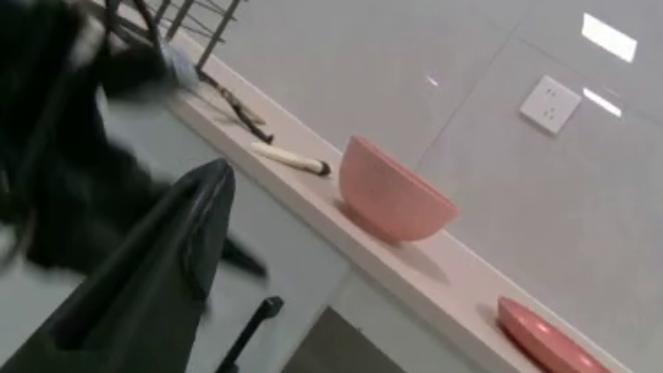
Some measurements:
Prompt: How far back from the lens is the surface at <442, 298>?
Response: 520 millimeters

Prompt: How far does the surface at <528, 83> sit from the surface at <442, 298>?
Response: 677 millimeters

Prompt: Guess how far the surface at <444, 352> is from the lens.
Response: 480 millimeters

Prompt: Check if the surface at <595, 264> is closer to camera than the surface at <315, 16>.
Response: Yes

